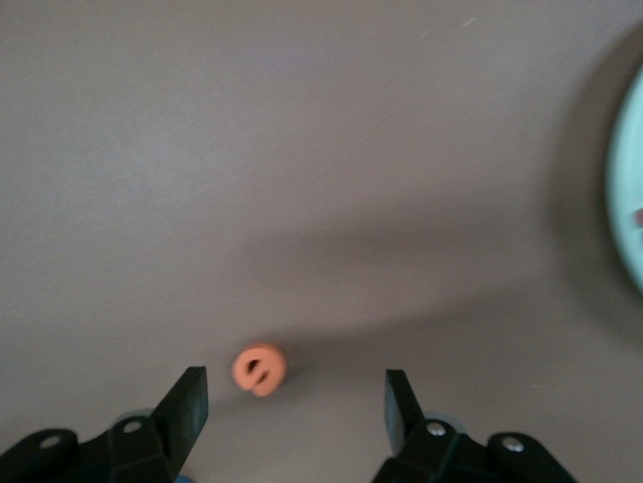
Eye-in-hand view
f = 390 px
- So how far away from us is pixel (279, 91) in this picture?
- 19.7 centimeters
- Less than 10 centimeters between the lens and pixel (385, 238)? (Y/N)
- N
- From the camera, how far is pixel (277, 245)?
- 20.6 centimeters
